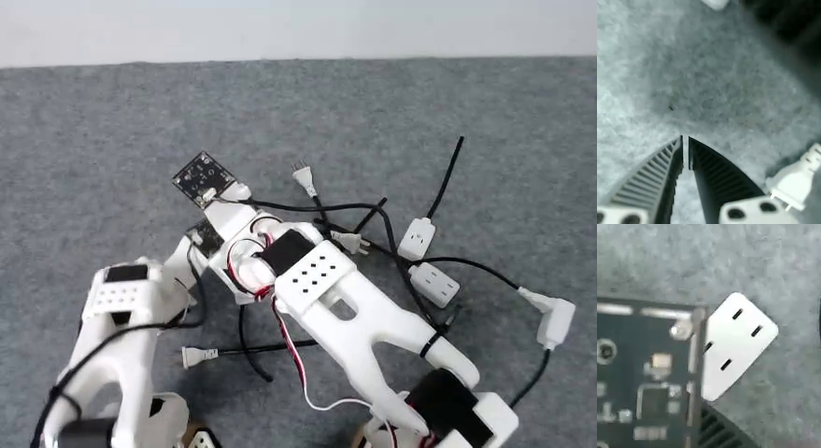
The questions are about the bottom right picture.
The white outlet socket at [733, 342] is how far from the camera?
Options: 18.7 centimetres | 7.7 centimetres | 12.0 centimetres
18.7 centimetres
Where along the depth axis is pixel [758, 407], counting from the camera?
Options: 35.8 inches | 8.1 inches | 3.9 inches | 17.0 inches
8.1 inches
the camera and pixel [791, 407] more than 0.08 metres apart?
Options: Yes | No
Yes
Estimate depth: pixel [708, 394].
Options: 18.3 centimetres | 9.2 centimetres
18.3 centimetres
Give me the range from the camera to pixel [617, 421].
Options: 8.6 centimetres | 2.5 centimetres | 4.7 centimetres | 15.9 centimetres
8.6 centimetres
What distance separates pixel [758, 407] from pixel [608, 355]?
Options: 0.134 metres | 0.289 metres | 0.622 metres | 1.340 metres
0.134 metres
